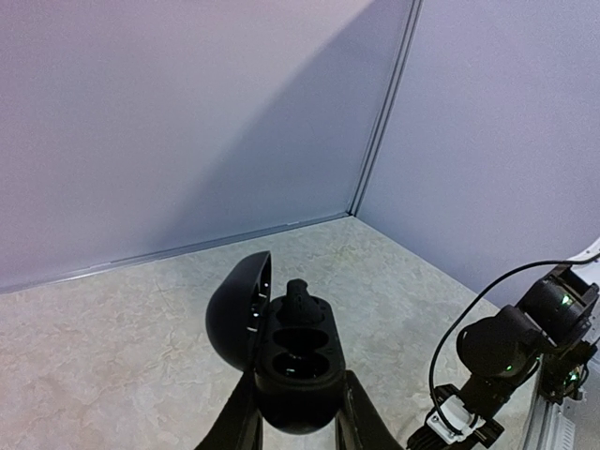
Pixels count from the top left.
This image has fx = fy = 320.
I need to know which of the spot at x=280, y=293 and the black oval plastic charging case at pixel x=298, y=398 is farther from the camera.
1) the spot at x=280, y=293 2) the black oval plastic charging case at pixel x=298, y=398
1

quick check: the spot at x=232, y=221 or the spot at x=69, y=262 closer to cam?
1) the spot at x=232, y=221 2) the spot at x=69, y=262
2

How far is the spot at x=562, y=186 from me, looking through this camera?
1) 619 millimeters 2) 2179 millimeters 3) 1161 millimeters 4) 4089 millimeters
1

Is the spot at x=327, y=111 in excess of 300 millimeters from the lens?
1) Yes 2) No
1

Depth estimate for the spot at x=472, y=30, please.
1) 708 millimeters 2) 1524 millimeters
1

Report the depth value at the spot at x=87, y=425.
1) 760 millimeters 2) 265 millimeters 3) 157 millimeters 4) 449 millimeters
2

